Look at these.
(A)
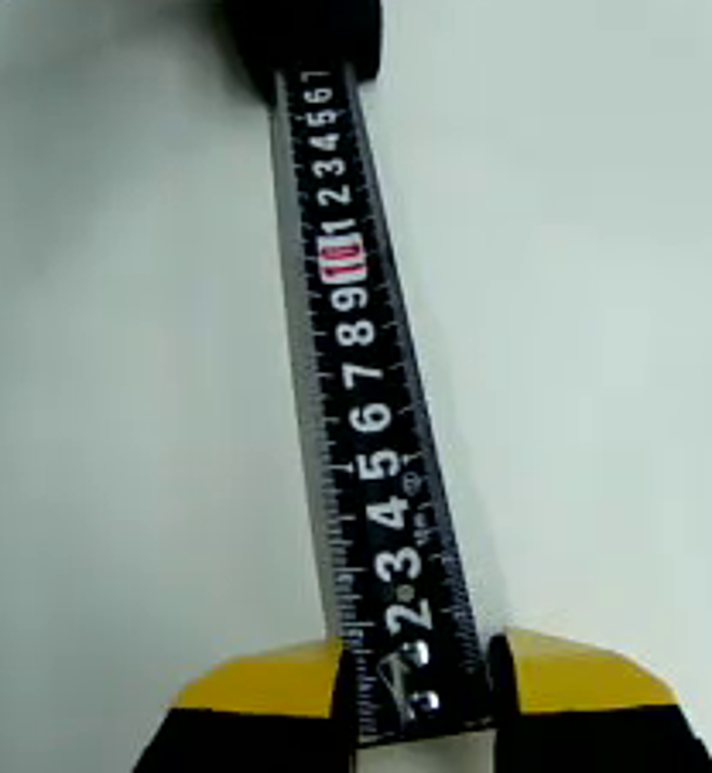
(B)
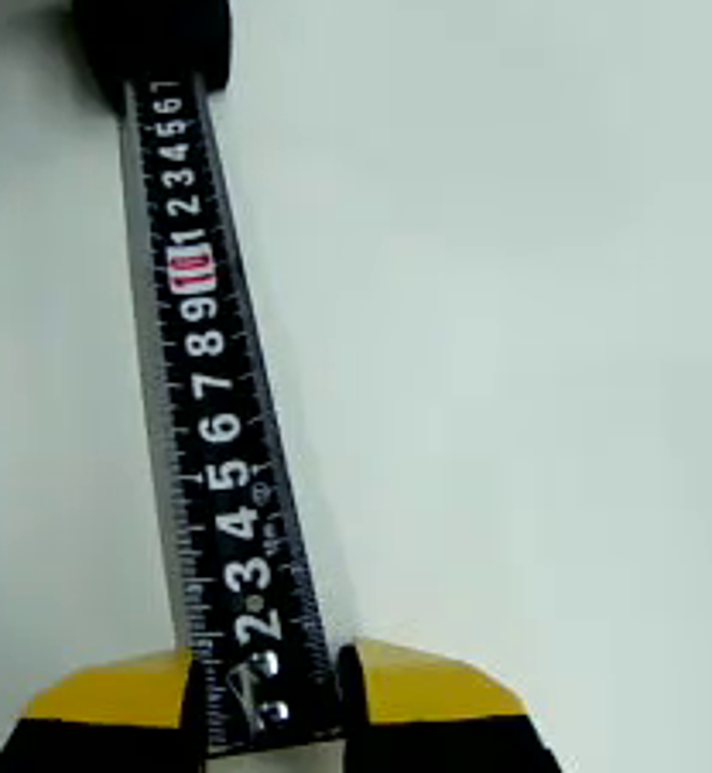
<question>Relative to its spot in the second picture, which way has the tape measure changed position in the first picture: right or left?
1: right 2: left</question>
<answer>1</answer>
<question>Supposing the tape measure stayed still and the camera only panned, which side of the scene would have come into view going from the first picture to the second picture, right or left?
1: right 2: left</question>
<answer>1</answer>
